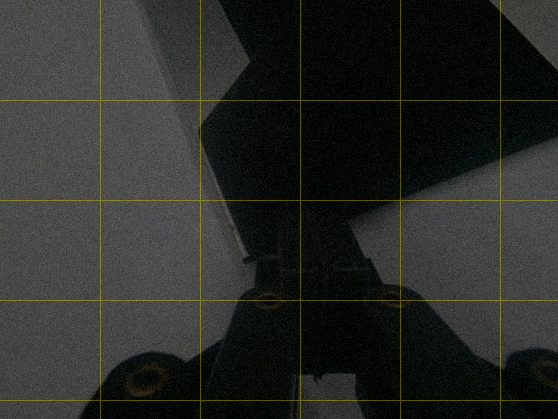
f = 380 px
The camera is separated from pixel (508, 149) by 13.2 cm.
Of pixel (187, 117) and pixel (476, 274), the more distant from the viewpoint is pixel (187, 117).
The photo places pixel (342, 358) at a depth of 7.6 cm.
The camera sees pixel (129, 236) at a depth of 11.8 cm.
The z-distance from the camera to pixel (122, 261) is 11.5 cm.
